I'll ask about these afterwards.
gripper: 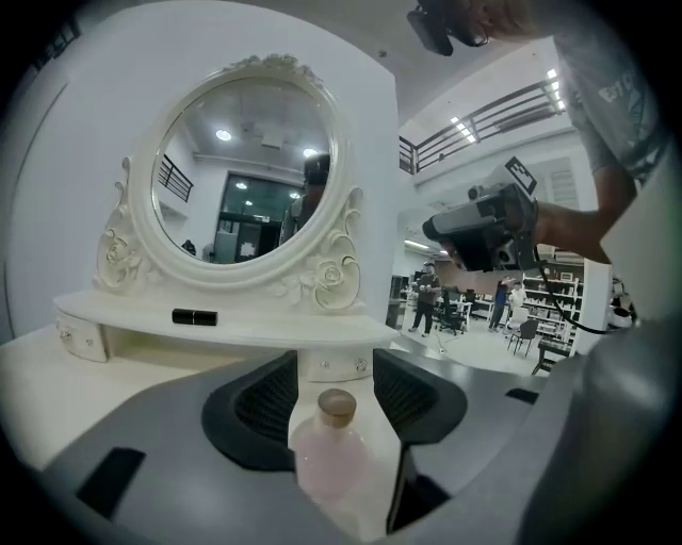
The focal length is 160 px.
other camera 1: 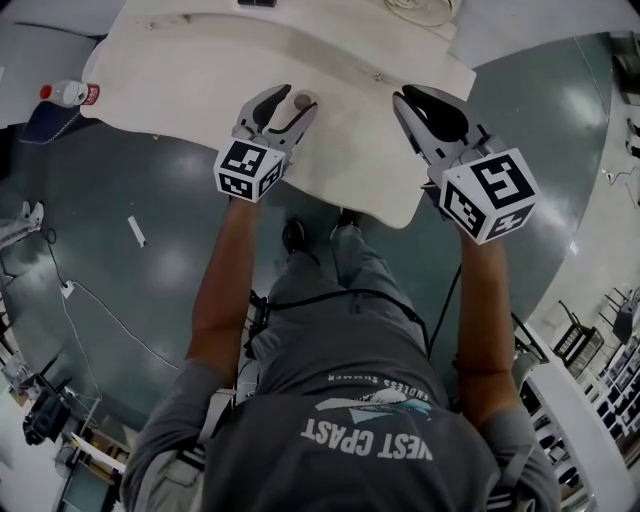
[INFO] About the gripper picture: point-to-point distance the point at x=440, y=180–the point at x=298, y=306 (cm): 279
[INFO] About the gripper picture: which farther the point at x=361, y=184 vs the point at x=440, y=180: point at x=440, y=180
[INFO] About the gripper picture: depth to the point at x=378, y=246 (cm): 46
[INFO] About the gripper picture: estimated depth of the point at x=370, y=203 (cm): 44
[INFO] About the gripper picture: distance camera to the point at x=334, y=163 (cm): 35
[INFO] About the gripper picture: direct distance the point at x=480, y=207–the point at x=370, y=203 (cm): 33
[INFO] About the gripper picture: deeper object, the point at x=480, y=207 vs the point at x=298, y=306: point at x=298, y=306
